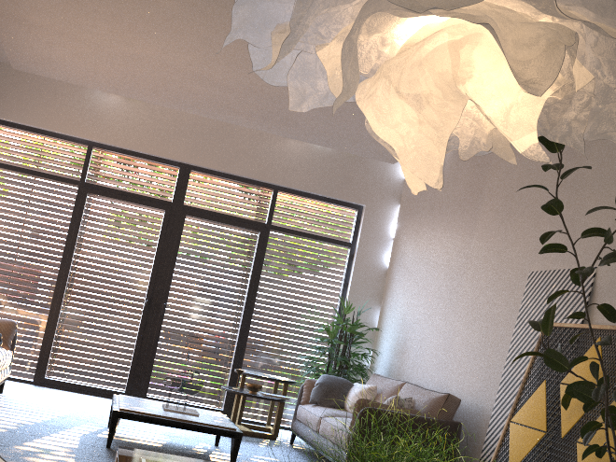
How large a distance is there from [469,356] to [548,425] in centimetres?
180

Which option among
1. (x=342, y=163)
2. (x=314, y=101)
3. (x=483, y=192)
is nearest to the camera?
(x=314, y=101)

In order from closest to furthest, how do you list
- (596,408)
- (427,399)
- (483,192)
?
1. (596,408)
2. (427,399)
3. (483,192)

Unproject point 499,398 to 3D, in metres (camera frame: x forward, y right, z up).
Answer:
(6.52, 1.51, -1.32)

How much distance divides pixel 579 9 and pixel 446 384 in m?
6.59

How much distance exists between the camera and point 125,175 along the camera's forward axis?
9910 millimetres

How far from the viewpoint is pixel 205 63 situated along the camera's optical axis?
766 centimetres

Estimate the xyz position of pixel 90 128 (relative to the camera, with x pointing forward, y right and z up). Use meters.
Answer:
(9.69, -2.56, 1.20)

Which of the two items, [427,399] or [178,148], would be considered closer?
[427,399]

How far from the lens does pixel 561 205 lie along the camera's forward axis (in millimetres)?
4840

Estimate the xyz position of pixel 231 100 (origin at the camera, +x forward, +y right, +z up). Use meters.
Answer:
(8.72, -0.81, 1.38)

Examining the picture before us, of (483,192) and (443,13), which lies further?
(483,192)

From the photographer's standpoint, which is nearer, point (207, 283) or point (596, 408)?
point (596, 408)

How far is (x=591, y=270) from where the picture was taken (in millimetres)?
4532

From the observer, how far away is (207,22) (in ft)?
21.6

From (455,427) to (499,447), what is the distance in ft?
2.92

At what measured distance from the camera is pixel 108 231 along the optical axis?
386 inches

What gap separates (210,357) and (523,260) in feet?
14.6

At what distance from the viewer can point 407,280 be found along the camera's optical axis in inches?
377

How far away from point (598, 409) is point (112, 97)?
6.78m

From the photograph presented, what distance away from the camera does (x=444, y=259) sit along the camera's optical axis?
861cm

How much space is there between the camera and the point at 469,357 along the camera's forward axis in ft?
24.5

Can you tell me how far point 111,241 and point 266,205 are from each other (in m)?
1.93
